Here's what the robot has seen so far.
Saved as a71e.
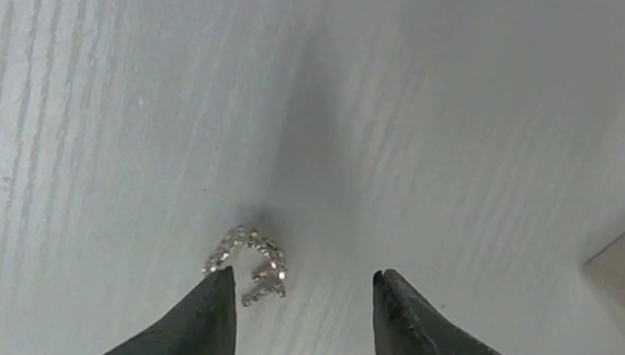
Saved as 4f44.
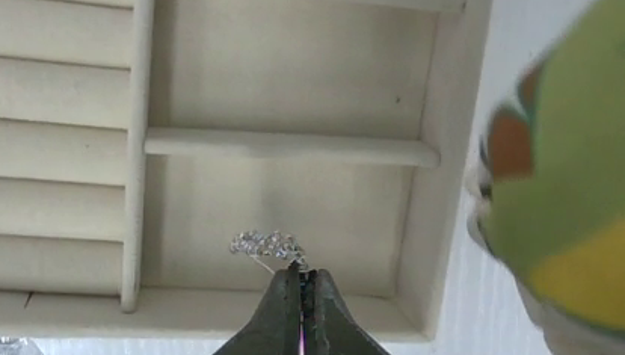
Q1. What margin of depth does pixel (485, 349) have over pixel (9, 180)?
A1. 45 mm

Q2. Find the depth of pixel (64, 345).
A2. 186 mm

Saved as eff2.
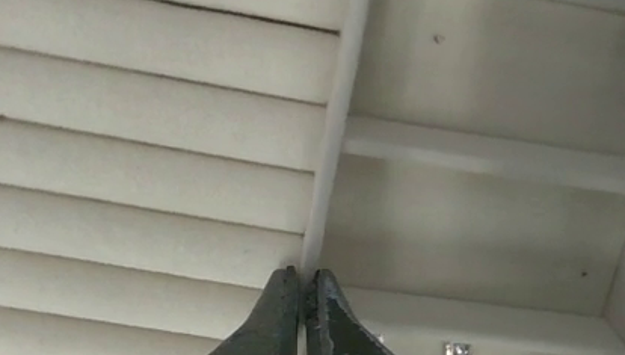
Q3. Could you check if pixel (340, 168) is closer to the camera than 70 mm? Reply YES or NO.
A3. NO

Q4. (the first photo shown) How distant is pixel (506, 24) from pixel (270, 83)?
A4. 61 mm

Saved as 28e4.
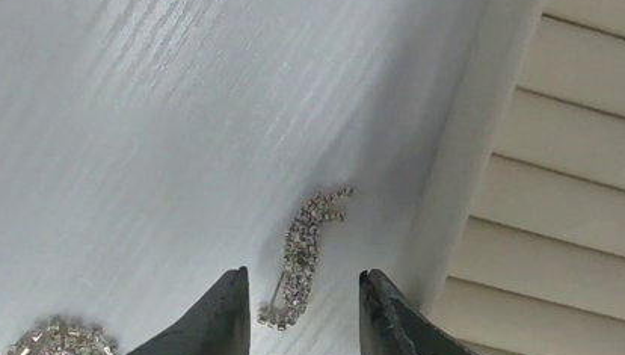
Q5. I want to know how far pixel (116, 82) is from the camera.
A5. 152 mm

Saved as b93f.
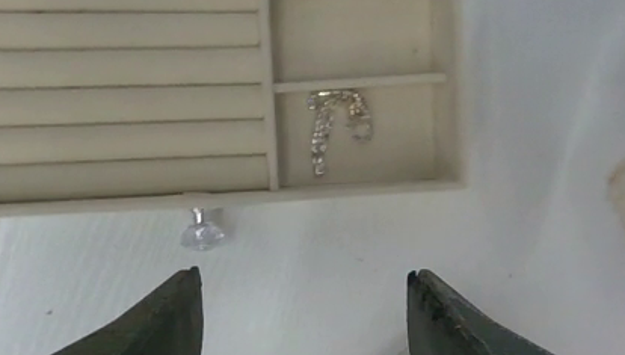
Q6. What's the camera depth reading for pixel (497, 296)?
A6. 316 mm

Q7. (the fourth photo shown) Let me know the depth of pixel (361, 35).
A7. 149 mm

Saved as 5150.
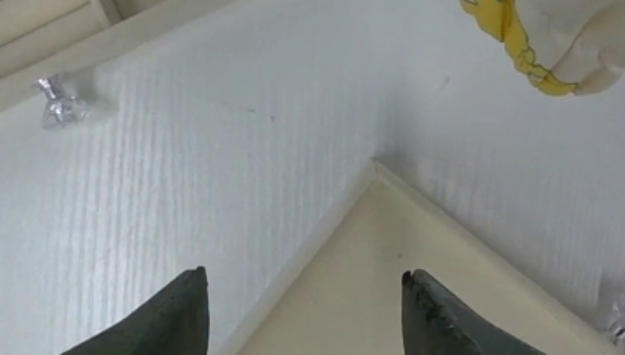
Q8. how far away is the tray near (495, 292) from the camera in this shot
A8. 255 mm

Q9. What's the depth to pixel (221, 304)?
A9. 265 mm

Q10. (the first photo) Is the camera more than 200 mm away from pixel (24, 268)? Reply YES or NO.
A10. NO

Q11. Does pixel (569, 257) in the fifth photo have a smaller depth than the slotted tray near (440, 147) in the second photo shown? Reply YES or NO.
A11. NO

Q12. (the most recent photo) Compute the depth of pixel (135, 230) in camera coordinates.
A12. 264 mm

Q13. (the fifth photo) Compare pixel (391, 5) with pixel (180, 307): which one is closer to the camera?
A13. pixel (180, 307)

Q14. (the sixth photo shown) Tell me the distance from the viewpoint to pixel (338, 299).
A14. 259 mm

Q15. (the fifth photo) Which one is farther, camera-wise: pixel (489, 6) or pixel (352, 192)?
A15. pixel (489, 6)

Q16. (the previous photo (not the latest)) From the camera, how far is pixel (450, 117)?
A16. 289 mm

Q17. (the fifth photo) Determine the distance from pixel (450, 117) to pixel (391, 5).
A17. 58 mm

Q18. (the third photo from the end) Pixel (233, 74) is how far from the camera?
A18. 152 mm

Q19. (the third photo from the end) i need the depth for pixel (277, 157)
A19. 157 mm

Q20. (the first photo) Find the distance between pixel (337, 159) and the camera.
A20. 171 mm

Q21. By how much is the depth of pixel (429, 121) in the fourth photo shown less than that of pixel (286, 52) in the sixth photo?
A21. 100 mm

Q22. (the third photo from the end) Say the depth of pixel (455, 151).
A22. 154 mm

